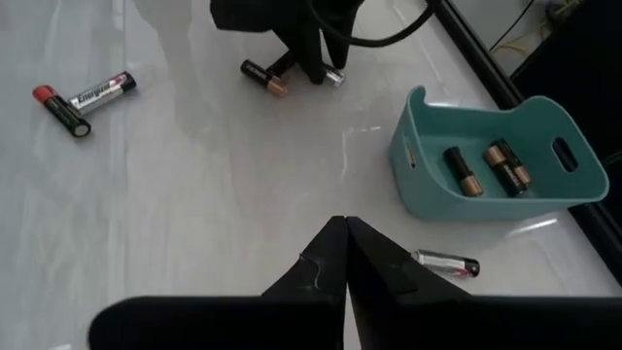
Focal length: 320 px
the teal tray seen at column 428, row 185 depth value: 9 inches.
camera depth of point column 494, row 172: 12 inches.
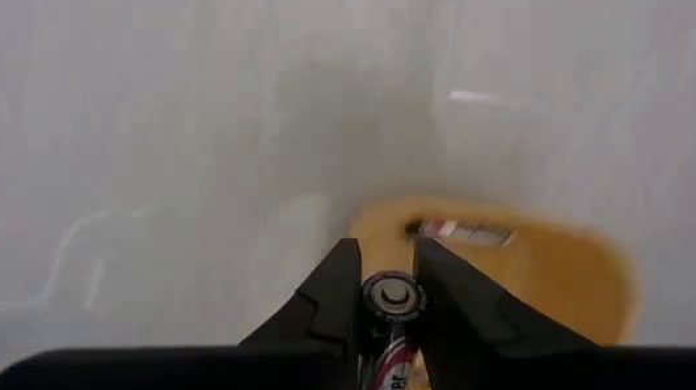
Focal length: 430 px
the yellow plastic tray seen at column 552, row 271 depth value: 8 inches.
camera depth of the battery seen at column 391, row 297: 3 inches.
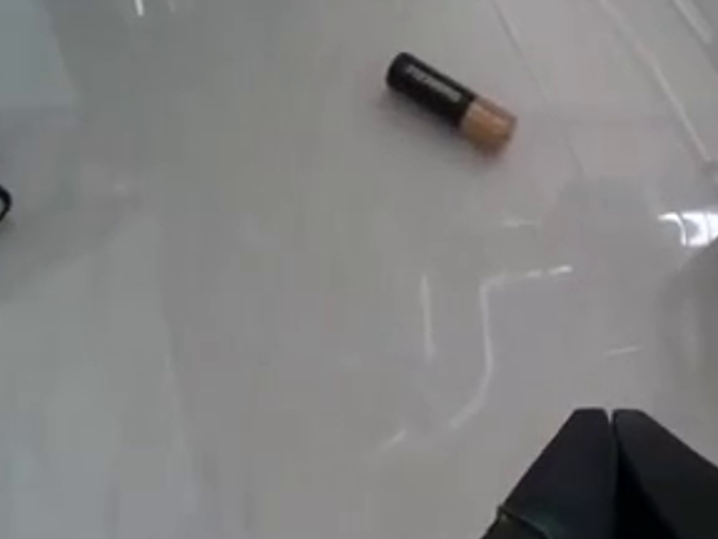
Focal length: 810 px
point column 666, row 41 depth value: 14 inches.
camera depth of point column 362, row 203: 10 inches.
